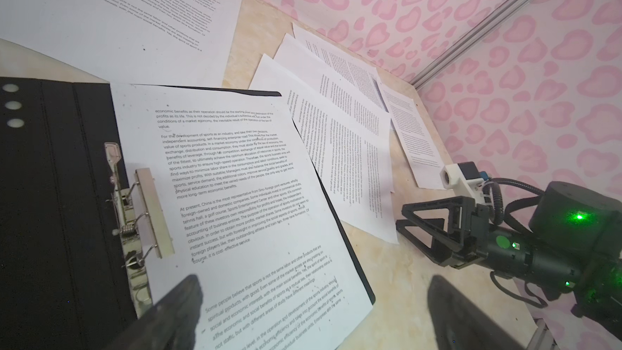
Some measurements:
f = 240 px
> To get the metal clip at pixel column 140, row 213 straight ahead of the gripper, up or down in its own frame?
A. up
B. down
B
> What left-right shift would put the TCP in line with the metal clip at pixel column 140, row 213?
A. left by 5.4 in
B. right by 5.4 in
A
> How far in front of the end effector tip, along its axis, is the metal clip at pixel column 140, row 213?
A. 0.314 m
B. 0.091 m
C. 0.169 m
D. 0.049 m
B
